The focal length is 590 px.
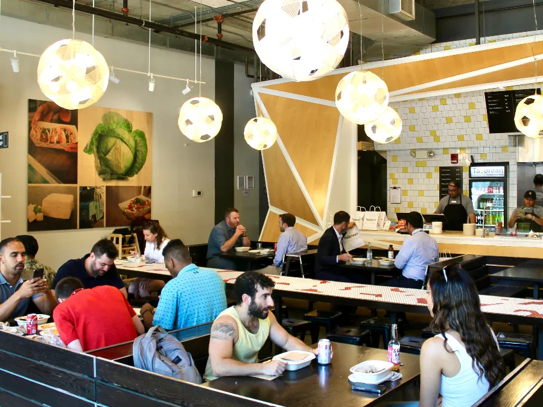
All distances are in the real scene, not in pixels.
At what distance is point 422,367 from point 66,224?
840 centimetres

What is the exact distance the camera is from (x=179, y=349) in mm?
2814

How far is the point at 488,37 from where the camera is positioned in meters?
9.81

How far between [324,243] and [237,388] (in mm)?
4579

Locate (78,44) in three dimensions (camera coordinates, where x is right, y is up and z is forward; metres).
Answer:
(-1.31, 1.08, 4.07)

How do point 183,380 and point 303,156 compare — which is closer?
point 183,380

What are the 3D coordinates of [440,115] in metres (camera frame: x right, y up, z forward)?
(3.03, 1.58, 10.52)

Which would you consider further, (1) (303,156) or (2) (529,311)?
(1) (303,156)

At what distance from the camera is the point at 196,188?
1208 centimetres

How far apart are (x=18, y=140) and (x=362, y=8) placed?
5551mm

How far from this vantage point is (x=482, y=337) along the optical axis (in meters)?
2.54

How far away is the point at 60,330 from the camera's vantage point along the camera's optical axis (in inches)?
129

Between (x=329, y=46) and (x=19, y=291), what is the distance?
2.55 meters

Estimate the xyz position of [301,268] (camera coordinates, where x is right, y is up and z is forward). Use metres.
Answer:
(0.38, -0.81, 7.41)

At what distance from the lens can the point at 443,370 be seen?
2490 millimetres

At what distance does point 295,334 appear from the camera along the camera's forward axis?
199 inches

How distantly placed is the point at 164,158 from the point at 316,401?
9370 millimetres

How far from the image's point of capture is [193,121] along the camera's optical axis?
614cm

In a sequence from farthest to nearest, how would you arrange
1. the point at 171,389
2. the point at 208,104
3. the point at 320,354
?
the point at 208,104 → the point at 320,354 → the point at 171,389

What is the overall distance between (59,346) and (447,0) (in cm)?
881

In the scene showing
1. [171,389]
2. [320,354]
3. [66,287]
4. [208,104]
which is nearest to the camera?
[171,389]

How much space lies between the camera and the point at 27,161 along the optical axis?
367 inches

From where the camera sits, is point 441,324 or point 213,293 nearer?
point 441,324
